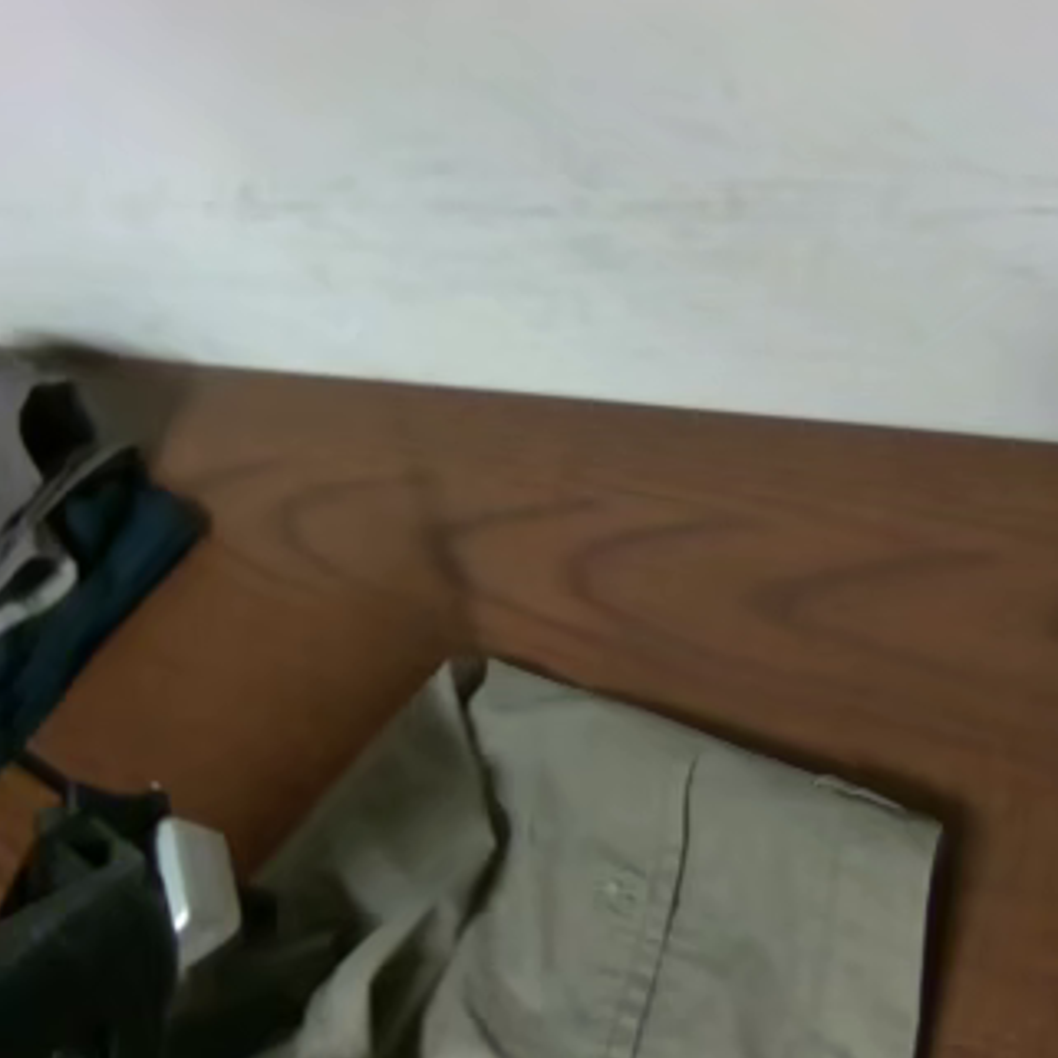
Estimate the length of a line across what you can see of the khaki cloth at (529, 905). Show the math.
Real size ≈ 28.4 cm
Opposite edges: (290, 904), (923, 909)
Apparent size = sqrt((923 - 290)^2 + (909 - 904)^2) = 633 px
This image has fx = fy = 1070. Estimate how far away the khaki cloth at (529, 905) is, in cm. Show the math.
Distance from the camera = focal length * real size / apparent size = 1070 * 28.4 / 633 = 48.0 cm
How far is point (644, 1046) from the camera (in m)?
0.424
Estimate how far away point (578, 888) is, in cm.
46.6
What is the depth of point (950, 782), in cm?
44.5
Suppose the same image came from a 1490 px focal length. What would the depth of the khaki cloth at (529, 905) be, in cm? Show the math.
Distance from the camera = focal length * real size / apparent size = 1490 * 28.4 / 633 = 66.8 cm
